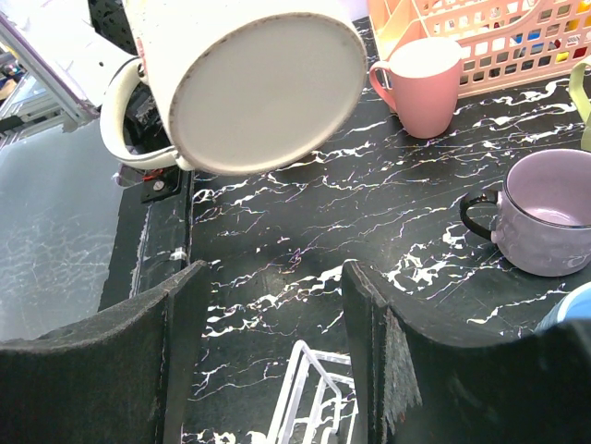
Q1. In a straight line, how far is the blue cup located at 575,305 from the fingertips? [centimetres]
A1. 22.8 centimetres

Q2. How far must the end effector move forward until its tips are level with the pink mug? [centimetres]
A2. 32.2 centimetres

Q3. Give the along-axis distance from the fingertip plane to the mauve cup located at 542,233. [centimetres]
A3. 9.4 centimetres

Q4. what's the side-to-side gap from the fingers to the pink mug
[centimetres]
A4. Right 16.2 centimetres

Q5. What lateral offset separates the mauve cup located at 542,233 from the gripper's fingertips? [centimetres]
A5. Right 20.9 centimetres

